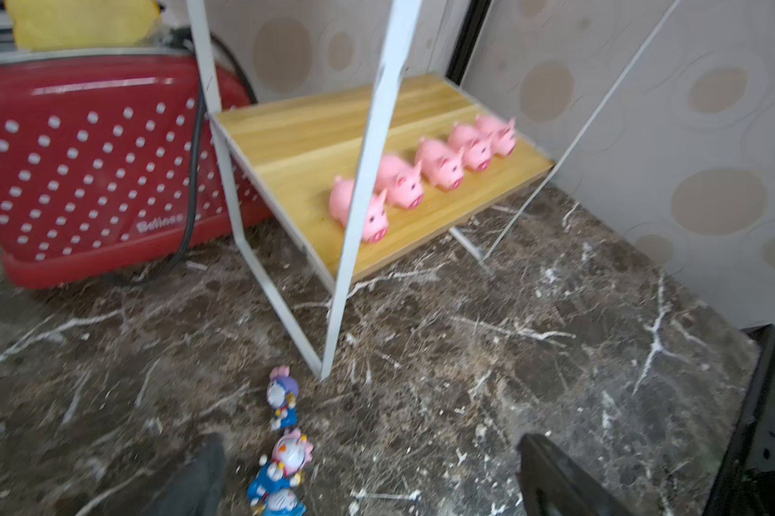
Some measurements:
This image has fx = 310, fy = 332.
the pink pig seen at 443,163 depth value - 260 mm
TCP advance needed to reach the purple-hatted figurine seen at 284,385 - 152 mm
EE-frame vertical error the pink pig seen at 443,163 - 45 mm up
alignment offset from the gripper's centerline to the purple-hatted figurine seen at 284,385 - 79 mm left, then 131 mm down
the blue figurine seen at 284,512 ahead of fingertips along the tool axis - 74 mm
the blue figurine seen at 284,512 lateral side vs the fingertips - Left
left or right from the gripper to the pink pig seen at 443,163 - Right
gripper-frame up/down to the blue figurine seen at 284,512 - 173 mm down
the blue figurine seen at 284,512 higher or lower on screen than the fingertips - Lower
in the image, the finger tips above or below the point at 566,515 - Above
